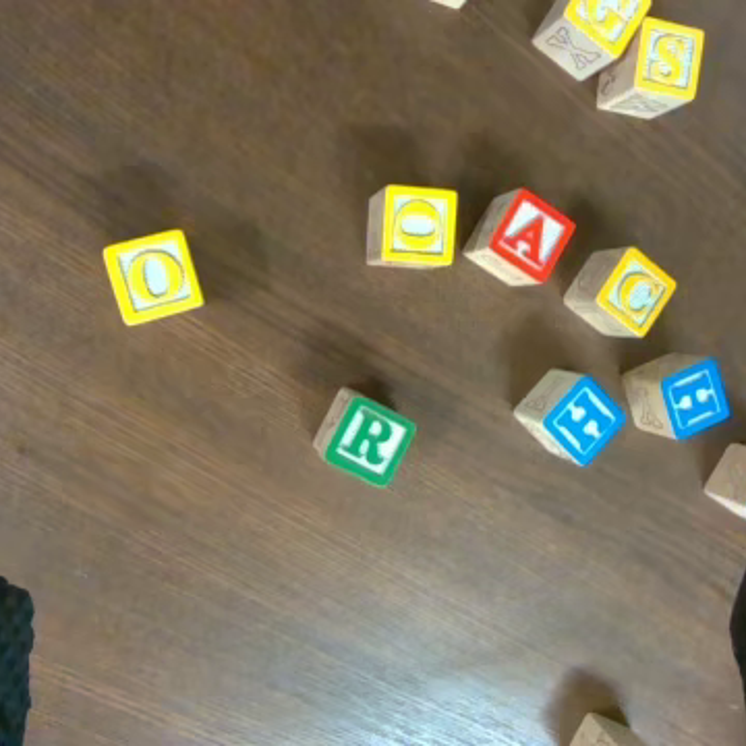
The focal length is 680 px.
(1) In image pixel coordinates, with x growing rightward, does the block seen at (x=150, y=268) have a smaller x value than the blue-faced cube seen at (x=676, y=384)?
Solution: Yes.
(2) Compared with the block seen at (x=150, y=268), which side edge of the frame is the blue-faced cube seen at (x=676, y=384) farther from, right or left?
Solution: Left.
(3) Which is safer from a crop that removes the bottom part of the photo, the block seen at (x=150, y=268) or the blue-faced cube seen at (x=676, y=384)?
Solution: The block.
